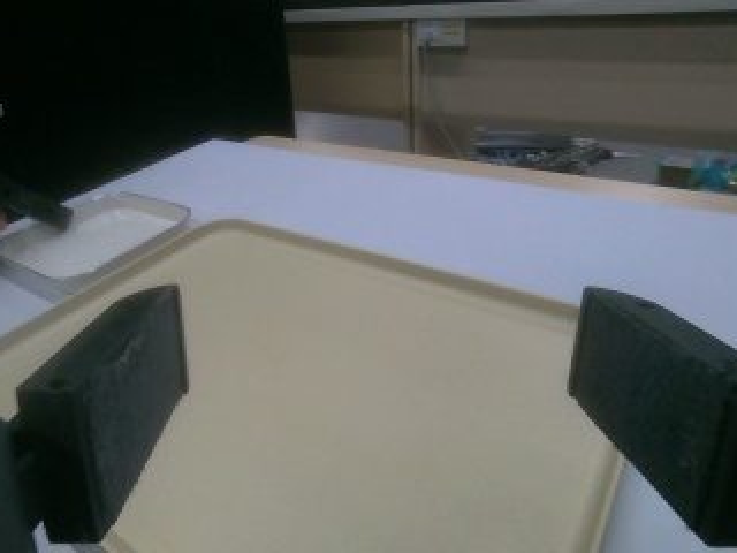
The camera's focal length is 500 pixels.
Q: Please tell me the depth of pixel column 404, row 47 as seen from the camera. (in cm) No need to be exact.
A: 153 centimeters from the camera.
Q: Estimate depth: pixel column 705, row 86. (in cm) No need to be exact.
A: Roughly 133 centimeters from the viewpoint.
Q: So how far away from us is pixel column 187, row 236 in this picture? (in cm) No need to be exact.
A: Pixel column 187, row 236 sits about 46 centimeters away.
Q: Give me the depth of pixel column 652, row 61. (in cm) No need to be exact.
A: Roughly 135 centimeters from the viewpoint.
Q: Which is the far one, pixel column 565, row 259 or pixel column 160, row 457?
A: Pixel column 565, row 259 is deeper.
